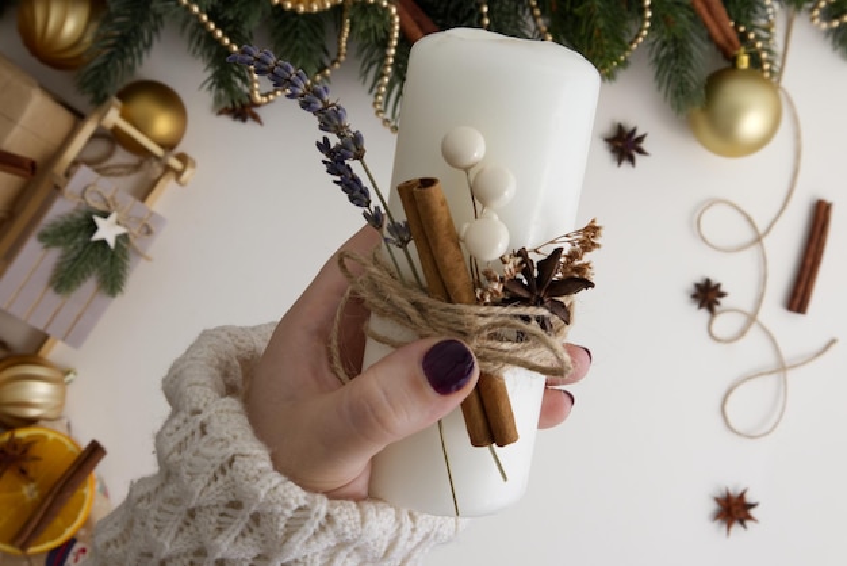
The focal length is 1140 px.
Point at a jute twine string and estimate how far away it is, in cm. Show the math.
Location: (759, 295)
Edges: (751, 436), (781, 87)
Apparent span = sqrt((781 - 751)**2 + (436 - 87)**2) = 350 px
Physical span ~ 20.8 cm
Distance = focal length * physical span / apparent span = 1140 * 20.8 / 350 = 67.7 cm
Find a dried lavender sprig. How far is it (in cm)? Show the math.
Location: (332, 126)
Edges: (250, 45), (421, 286)
Apparent span = sqrt((421 - 250)**2 + (286 - 45)**2) = 296 px
Physical span ~ 8.8 cm
Distance = focal length * physical span / apparent span = 1140 * 8.8 / 296 = 33.9 cm
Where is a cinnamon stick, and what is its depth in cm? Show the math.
Location: (458, 290)
Edges: (417, 179), (501, 444)
Apparent span = sqrt((501 - 417)**2 + (444 - 179)**2) = 278 px
Physical span ~ 8.4 cm
Distance = focal length * physical span / apparent span = 1140 * 8.4 / 278 = 34.4 cm
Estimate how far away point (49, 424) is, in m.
0.639
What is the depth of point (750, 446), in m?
0.682
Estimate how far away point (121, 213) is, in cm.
61.2
